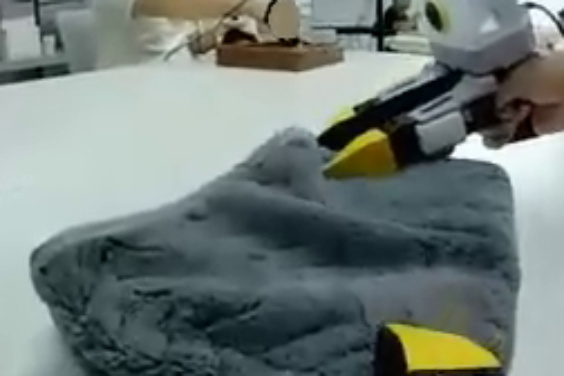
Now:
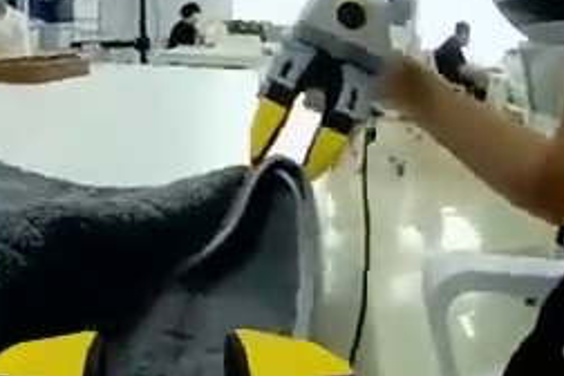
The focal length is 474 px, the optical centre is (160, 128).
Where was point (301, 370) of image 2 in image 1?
on the gripper
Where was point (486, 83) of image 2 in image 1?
out of view
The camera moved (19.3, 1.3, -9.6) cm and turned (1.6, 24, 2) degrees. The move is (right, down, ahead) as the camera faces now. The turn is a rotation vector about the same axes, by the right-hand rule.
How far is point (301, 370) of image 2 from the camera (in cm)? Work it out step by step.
Same point in image 1: it moves with the camera, so can't triangulate
Depth by eye ≈ 8.7 cm
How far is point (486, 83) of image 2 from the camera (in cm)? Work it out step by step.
Same point in image 1: out of view, so can't triangulate
Depth by eye ≈ 382.0 cm
